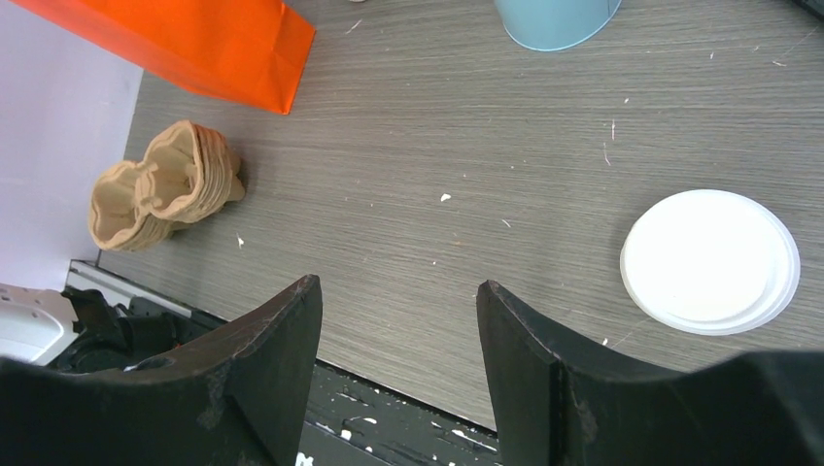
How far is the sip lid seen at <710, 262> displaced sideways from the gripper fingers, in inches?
right by 7.7
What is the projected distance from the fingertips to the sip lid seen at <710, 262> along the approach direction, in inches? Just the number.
3.0
